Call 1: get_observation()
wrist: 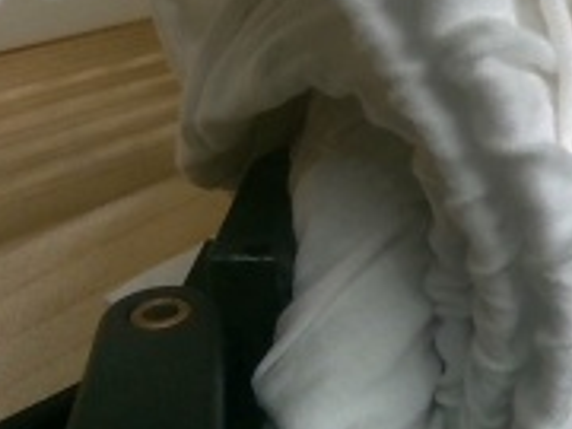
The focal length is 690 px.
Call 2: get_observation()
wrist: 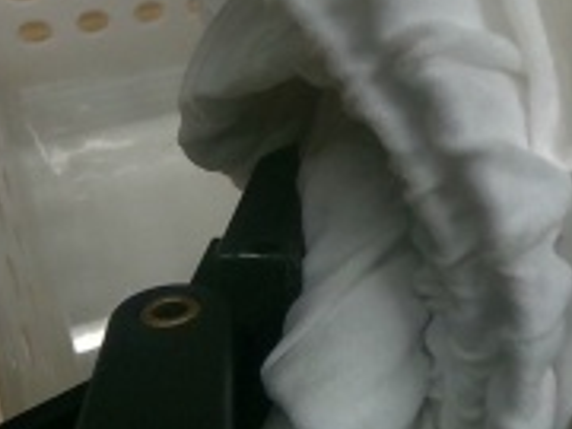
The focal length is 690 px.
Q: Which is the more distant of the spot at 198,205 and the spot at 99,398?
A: spot at 198,205
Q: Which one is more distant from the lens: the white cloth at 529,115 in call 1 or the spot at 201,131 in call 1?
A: spot at 201,131 in call 1
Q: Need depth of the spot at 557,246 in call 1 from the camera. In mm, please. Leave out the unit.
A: 62
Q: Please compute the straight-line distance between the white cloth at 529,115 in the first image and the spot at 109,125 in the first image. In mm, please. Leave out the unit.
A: 118
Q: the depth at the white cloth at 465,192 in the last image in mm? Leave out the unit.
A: 69
